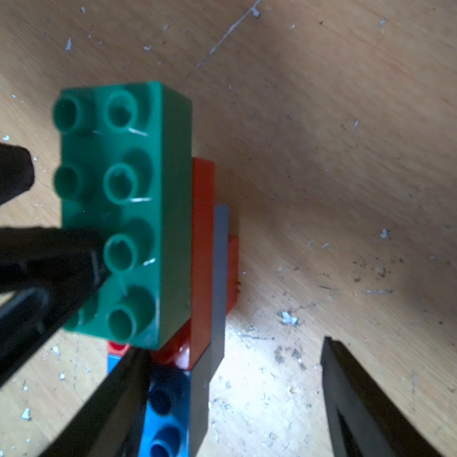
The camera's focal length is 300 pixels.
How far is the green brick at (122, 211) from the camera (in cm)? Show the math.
Actual span ≈ 6.1 cm
Edge pixels: (122, 85), (122, 342)
Span in the image = 342 - 85 = 257 px
Distance = focal length × actual span / span in the image = 300 × 6.1 / 257 = 7.1 cm
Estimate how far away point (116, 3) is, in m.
0.164
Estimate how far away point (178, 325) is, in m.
0.085
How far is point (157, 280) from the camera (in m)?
0.076
